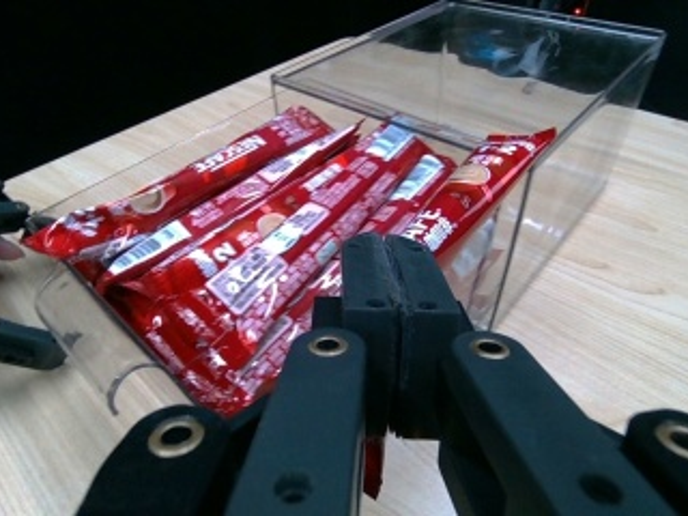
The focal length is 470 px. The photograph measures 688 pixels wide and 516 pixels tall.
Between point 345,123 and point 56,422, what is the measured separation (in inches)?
8.43

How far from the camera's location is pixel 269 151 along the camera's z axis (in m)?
0.224

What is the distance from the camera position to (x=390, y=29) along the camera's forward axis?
0.326 m

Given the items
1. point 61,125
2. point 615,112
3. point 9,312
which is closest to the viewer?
point 615,112

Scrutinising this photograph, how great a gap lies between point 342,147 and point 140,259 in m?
0.113

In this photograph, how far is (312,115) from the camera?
0.254m

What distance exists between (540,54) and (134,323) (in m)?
0.323

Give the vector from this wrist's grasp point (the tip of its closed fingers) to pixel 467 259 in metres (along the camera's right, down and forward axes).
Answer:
(0.045, -0.008, 0.090)

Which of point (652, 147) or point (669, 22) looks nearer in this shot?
point (652, 147)

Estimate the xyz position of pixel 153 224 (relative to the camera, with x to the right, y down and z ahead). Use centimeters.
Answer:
(-7.9, -1.4, 19.3)

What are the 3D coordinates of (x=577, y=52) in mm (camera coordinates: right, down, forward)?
(159, -140, 318)

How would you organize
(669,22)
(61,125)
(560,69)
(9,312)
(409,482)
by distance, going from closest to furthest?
(409,482), (9,312), (560,69), (61,125), (669,22)

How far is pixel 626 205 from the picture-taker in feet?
1.127

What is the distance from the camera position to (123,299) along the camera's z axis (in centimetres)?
18.8

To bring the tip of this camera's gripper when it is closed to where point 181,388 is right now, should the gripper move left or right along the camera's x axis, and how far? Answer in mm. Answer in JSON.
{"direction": "left", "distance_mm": 56}

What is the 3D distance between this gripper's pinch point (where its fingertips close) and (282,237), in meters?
0.063

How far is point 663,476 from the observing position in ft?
0.175

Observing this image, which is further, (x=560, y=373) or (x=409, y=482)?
(x=560, y=373)

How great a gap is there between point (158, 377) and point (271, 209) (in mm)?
74

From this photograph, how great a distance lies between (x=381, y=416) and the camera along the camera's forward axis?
84mm

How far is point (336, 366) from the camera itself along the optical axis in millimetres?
69

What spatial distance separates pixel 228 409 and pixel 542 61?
12.83 inches

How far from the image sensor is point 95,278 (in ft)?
0.625

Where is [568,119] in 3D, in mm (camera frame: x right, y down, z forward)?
(167, -103, 346)

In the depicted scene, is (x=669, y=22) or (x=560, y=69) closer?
(x=560, y=69)

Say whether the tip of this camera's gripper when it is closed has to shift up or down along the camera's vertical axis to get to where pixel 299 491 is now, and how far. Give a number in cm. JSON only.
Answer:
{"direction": "down", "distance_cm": 1.7}

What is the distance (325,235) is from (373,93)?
20.1 centimetres
